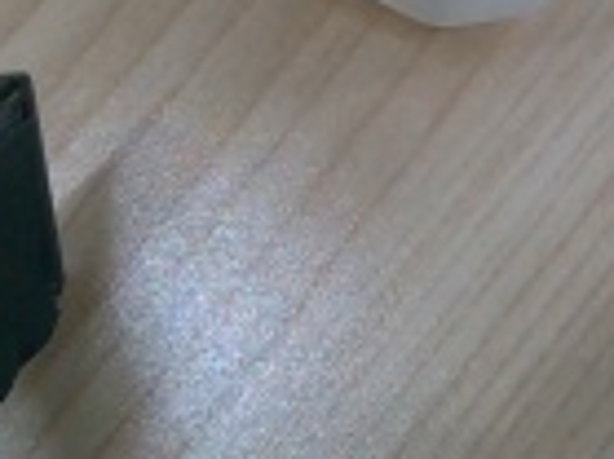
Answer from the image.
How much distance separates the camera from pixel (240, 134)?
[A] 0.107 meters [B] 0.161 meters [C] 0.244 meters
[A]
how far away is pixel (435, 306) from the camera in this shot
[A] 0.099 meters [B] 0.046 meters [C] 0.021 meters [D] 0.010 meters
[A]
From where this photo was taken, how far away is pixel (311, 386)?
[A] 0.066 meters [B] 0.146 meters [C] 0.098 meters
[C]
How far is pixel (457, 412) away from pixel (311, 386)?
0.015 meters
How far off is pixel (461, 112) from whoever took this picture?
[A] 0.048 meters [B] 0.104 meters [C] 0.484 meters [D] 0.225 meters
[B]
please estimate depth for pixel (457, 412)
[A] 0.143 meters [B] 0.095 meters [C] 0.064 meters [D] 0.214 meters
[B]
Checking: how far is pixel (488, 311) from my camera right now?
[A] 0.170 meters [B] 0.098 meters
[B]
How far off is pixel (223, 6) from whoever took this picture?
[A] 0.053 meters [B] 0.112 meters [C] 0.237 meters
[B]
